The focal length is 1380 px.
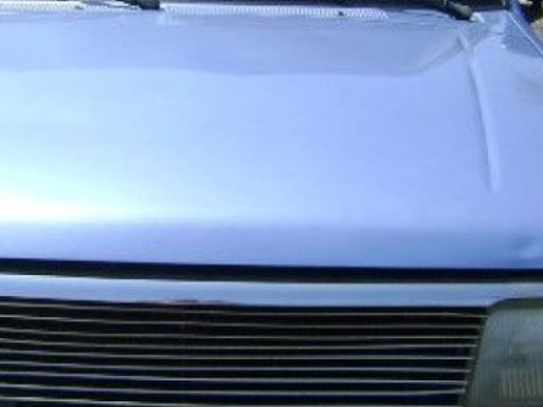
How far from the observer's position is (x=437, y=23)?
3655mm

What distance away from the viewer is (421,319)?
96.7 inches

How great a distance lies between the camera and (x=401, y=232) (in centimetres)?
247

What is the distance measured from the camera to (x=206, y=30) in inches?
134

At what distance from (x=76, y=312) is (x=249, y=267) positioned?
1.01ft

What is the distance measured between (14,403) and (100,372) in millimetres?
166

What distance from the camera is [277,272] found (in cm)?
239

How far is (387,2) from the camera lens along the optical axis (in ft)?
12.4

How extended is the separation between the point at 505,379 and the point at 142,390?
0.66 metres

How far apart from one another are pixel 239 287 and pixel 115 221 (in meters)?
0.25

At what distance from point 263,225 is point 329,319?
7.8 inches

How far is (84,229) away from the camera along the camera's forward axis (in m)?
2.39

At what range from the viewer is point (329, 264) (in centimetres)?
241

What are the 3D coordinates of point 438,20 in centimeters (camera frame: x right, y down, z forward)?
(43, -48, 368)

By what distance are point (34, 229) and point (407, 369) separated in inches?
27.7

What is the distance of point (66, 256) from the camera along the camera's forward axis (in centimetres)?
236

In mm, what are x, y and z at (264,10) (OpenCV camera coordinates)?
(-20, -503, 3636)

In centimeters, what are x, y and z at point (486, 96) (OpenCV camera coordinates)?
(46, -23, 308)
